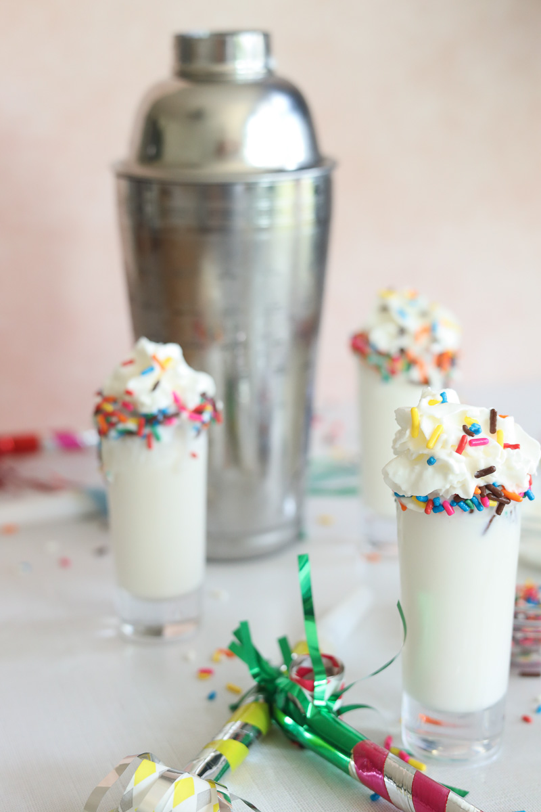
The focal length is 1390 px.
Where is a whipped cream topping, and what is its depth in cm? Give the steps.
Pixel: (157, 379)
Edge pixels: (111, 375), (214, 385)
Size in the image = sqrt((214 - 111)^2 + (385 - 375)^2) = 103 px
Real size ≈ 4.1 cm
Depth = focal length * real size / size in the image = 1390 * 4.1 / 103 = 55.3 cm
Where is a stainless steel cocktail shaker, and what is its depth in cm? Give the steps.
Pixel: (232, 266)
Edge pixels: (208, 35), (261, 551)
Size in the image = sqrt((261 - 208)^2 + (551 - 35)^2) = 519 px
Real size ≈ 22.3 cm
Depth = focal length * real size / size in the image = 1390 * 22.3 / 519 = 59.7 cm
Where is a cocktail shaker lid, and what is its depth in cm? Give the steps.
Pixel: (222, 117)
Edge pixels: (134, 125), (308, 110)
Size in the image = sqrt((308 - 134)^2 + (125 - 110)^2) = 175 px
Real size ≈ 7.4 cm
Depth = focal length * real size / size in the image = 1390 * 7.4 / 175 = 58.8 cm
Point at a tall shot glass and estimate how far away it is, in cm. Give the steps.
Pixel: (458, 629)
Edge pixels: (452, 758), (460, 512)
Size in the image = sqrt((460 - 452)^2 + (758 - 512)^2) = 246 px
Real size ≈ 8.4 cm
Depth = focal length * real size / size in the image = 1390 * 8.4 / 246 = 47.5 cm
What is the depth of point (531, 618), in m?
0.531
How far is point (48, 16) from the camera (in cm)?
75.8
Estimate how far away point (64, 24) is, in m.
0.763
